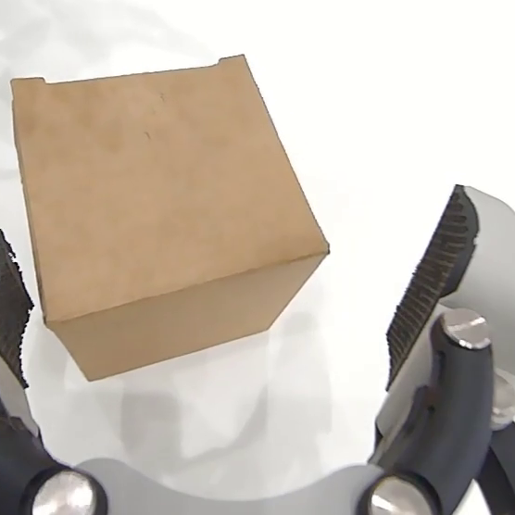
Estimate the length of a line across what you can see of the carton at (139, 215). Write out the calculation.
Actual span ≈ 7.9 cm
Edge pixels: (30, 233), (302, 190)
Apparent span = √((302 - 30)² + (233 - 190)²) = 275 px
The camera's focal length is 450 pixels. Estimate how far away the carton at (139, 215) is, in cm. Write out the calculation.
Depth = focal length · actual span / apparent span = 450 · 7.9 / 275 = 12.9 cm
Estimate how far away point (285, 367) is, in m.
0.197
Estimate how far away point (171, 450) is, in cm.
17.4
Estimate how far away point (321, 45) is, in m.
0.317
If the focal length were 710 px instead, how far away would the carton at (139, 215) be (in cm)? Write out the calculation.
Depth = focal length · actual span / apparent span = 710 · 7.9 / 275 = 20.4 cm
